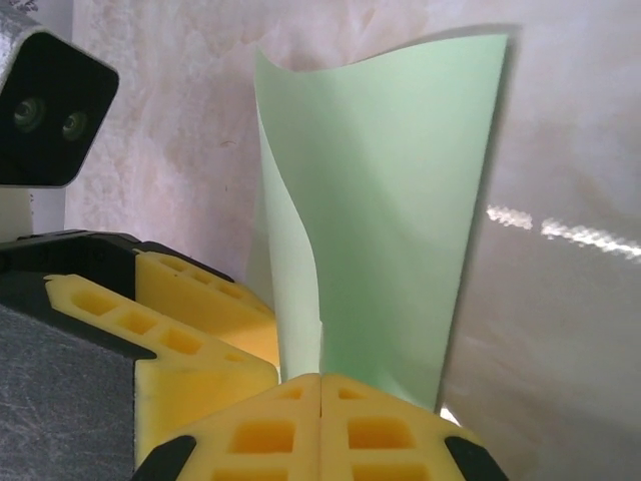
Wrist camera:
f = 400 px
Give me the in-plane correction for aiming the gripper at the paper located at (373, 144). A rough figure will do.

1 cm to the right, then 5 cm up

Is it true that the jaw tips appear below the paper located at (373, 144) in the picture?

yes

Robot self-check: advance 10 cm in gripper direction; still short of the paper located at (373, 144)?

no

